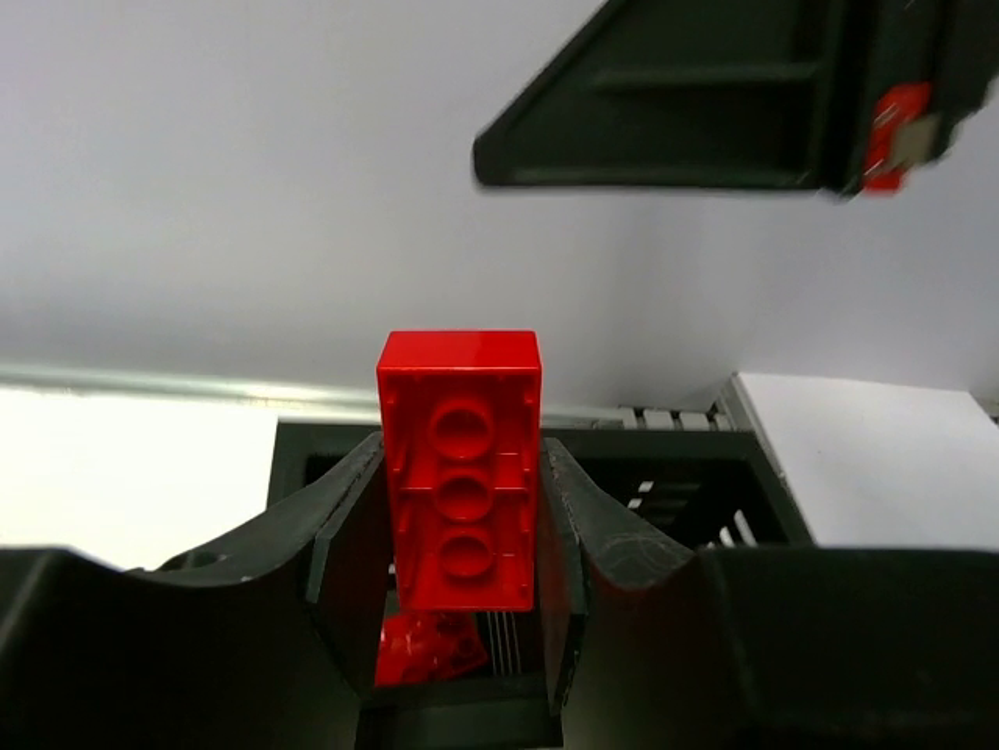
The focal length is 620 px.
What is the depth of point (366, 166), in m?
0.338
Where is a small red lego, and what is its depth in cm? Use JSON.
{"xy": [459, 391], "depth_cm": 12.2}
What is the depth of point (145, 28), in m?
0.283
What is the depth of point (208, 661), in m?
0.054
